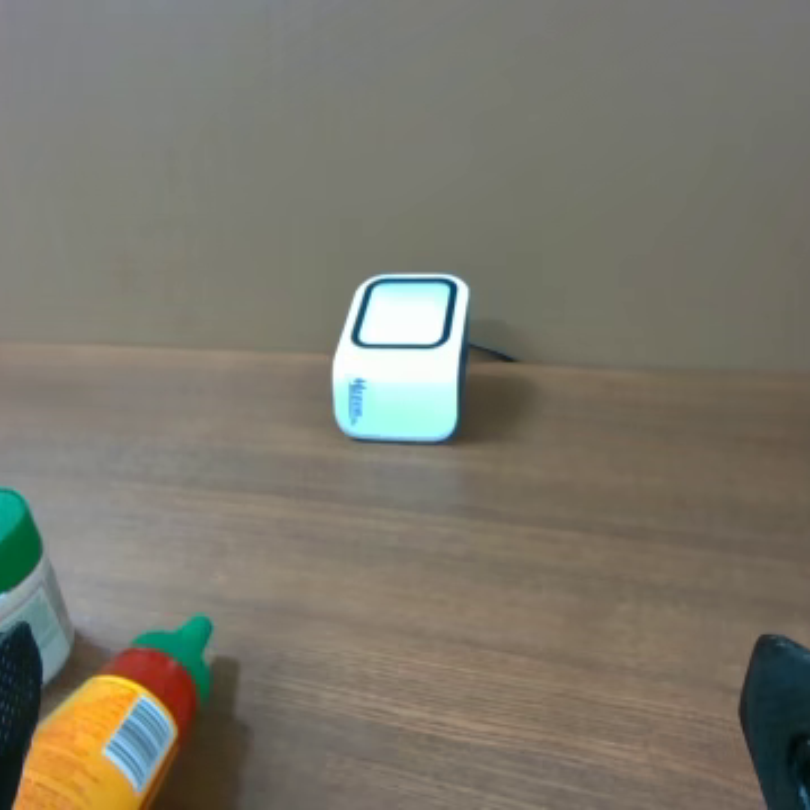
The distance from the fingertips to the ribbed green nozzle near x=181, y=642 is 9.7 inches.
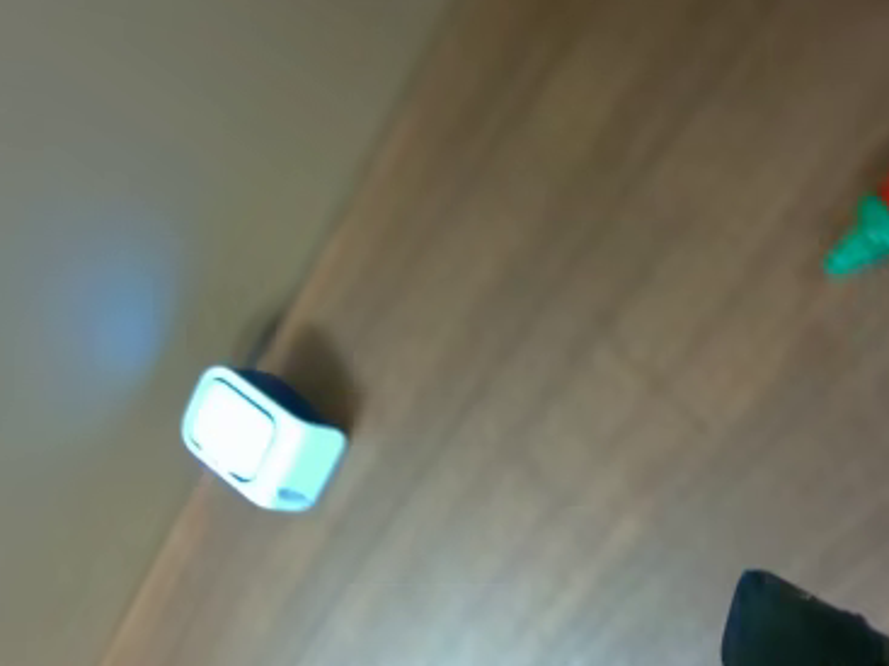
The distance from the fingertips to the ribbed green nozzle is 16.4 inches.
